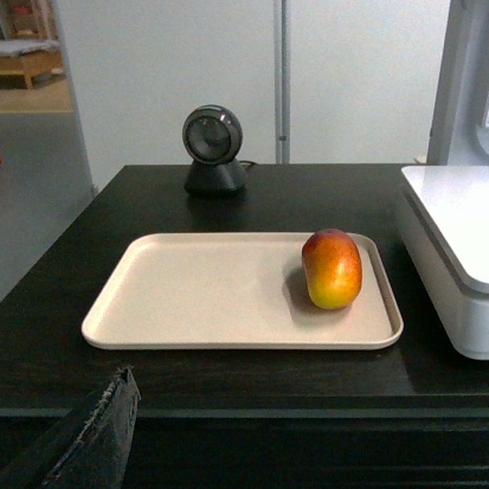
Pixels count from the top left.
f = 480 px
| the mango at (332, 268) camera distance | 46.7 cm |
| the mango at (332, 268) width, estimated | 5.8 cm |
